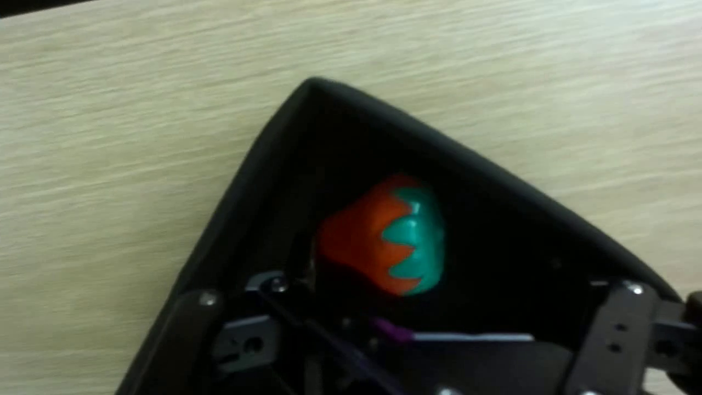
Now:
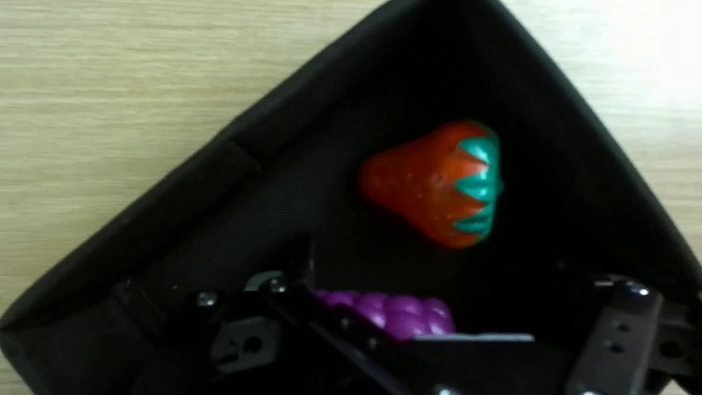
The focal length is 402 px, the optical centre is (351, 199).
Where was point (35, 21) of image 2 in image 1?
[111, 104]
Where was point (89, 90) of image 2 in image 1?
[171, 157]
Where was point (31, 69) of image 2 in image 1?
[120, 148]
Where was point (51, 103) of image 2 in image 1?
[143, 175]
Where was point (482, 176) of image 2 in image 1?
moved
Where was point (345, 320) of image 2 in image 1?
on the gripper
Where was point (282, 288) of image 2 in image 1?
on the gripper
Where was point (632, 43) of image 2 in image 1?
out of view
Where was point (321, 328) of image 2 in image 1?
on the gripper
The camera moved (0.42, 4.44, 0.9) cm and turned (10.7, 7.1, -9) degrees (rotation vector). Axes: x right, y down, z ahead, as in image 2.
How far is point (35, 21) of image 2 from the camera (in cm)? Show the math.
Match in image 1: (111, 104)
Lens distortion: small
Corrected for the turn = (111, 104) rotated by (-10.7, -7.1, 9) degrees = (62, 134)
Shift in y = 134 - 21 = 113 px
Pixels from centre = 134 - 199 = -65 px
Depth = (focal length * move down - pixels from centre * move ahead) / shift = (402 * 4.44 - (-65) * 0.9) / 113 = (1784.88 - (-58.5)) / 113 = 1843.38 / 113 = 16.3 cm
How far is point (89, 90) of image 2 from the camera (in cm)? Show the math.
Match in image 1: (171, 157)
Lens distortion: small
Corrected for the turn = (171, 157) rotated by (-10.7, -7.1, 9) degrees = (113, 198)
Shift in y = 198 - 90 = 108 px
Pixels from centre = 198 - 199 = -1 px
Depth = (focal length * move down - pixels from centre * move ahead) / shift = (402 * 4.44 - (-1) * 0.9) / 108 = (1784.88 - (-0.9)) / 108 = 1785.78 / 108 = 16.5 cm
